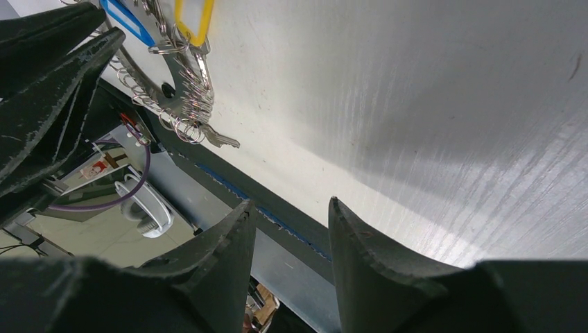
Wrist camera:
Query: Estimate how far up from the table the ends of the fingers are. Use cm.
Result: The tips are 3.7cm up.
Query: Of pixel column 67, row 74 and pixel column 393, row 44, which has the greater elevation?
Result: Pixel column 67, row 74 is higher.
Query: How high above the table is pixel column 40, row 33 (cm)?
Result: Its height is 6.6cm.
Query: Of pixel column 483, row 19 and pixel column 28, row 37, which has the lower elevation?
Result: It's pixel column 483, row 19.
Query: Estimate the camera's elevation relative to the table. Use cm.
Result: The camera is at 9.0cm.
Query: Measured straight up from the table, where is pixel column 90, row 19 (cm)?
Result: Its height is 4.0cm.
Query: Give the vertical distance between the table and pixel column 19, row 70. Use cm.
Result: Its height is 8.2cm.
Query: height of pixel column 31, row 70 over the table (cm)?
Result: Its height is 7.8cm.
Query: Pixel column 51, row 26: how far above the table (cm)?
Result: Its height is 6.0cm.
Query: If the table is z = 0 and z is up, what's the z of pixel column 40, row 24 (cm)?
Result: It's 6.3cm up.
